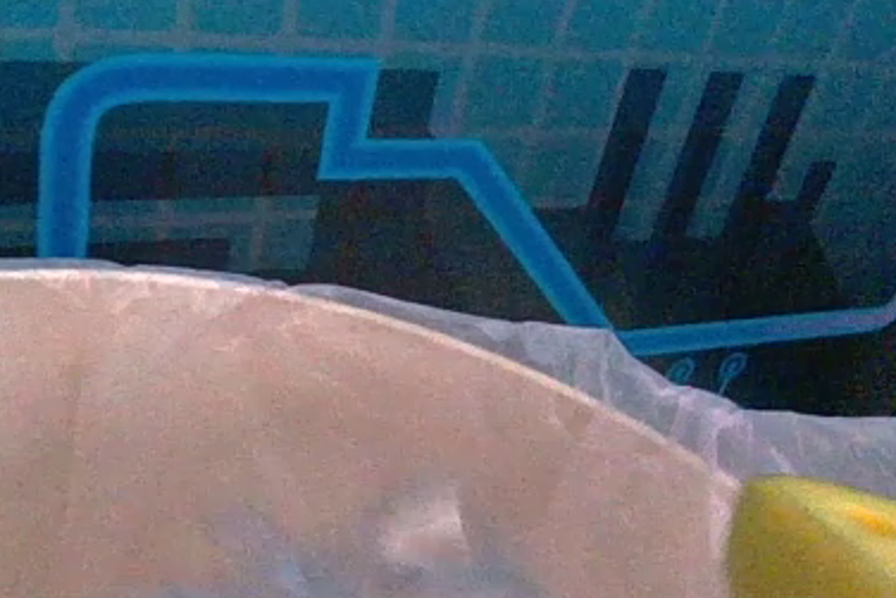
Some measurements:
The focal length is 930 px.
Prompt: I need to line up with the bin seen at (153, 396). How far sideways (inches)? Use a full sentence.
Response: To be in line with the bin seen at (153, 396), the fingertips should slide 1.5 in left.

Prompt: remaining end effector advance to the bin seen at (153, 396) (inches)? Use a full sentence.
Response: Along the gripper's pointing direction, the bin seen at (153, 396) lies ahead of the fingertips by 3.3 in.

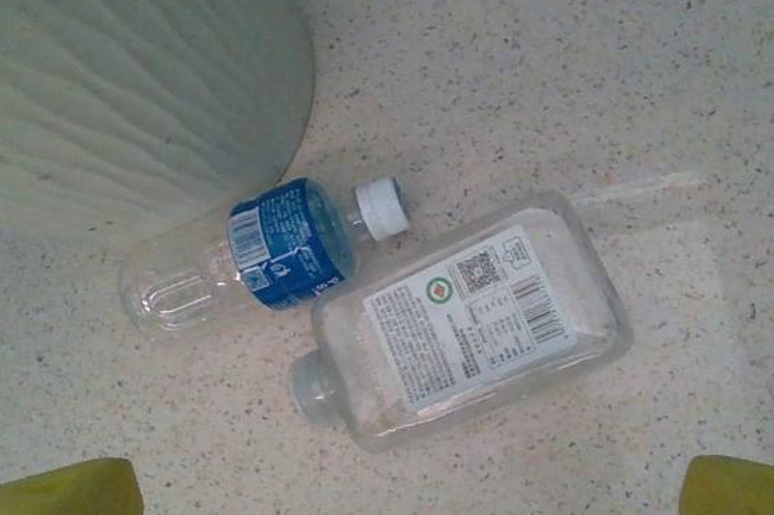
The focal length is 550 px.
Prompt: I need to line up with the blue-labelled bottle seen at (251, 259). How far sideways (inches)? Use a full sentence.
Response: To be in line with the blue-labelled bottle seen at (251, 259), the fingertips should slide 3.0 in left.

Prompt: remaining end effector advance to the blue-labelled bottle seen at (251, 259) (inches)? Use a full sentence.
Response: Along the gripper's pointing direction, the blue-labelled bottle seen at (251, 259) lies ahead of the fingertips by 7.2 in.

